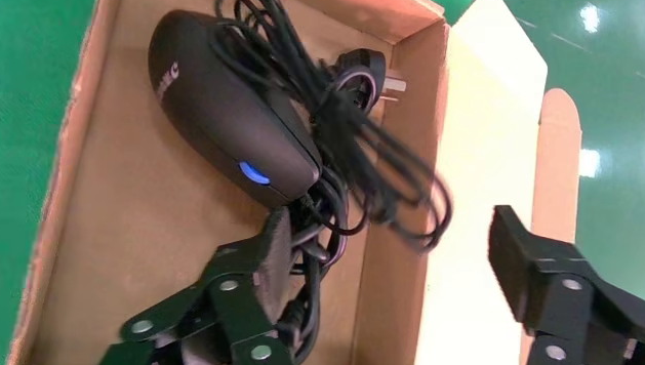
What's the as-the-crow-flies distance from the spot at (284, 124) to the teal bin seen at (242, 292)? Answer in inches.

can't see any teal bin

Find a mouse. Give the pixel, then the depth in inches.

(229, 113), 7.9 in

